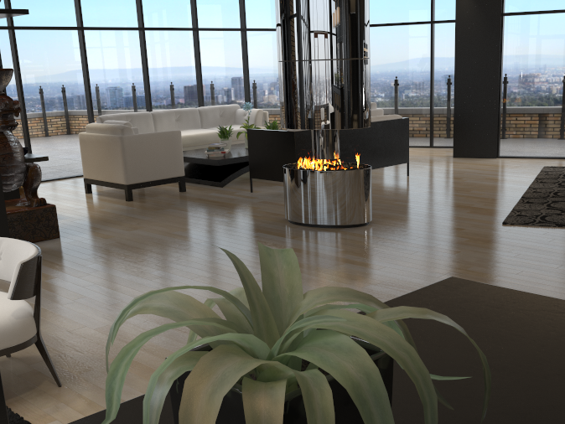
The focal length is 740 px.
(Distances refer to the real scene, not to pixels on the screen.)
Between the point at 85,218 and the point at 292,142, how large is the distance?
235cm

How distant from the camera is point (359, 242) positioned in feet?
20.4

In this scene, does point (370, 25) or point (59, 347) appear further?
point (370, 25)

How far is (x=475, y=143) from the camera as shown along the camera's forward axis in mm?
11091

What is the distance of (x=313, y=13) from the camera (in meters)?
6.45

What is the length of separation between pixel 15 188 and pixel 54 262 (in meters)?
1.19

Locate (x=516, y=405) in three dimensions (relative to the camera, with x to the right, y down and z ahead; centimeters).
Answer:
(28, 23, 85)

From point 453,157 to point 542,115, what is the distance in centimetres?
142

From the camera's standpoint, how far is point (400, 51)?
1264 cm

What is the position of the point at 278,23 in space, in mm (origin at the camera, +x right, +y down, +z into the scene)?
(-28, -1660, 6756)

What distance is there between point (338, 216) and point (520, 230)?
5.31 feet

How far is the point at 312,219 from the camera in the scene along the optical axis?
269 inches

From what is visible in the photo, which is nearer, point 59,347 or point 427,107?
point 59,347

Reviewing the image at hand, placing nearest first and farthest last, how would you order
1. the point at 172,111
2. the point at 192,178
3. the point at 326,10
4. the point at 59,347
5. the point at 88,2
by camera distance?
the point at 59,347 → the point at 326,10 → the point at 192,178 → the point at 88,2 → the point at 172,111

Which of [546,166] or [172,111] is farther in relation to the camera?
[172,111]

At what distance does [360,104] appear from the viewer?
657cm

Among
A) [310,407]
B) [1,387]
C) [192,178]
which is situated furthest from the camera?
[192,178]

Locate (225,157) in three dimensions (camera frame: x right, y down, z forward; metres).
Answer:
(-0.72, -0.67, 9.46)

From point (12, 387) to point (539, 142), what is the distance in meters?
9.00

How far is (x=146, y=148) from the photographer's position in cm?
875

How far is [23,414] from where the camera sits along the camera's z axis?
130 inches

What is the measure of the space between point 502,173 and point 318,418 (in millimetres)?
9457

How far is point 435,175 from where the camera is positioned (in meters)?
9.64
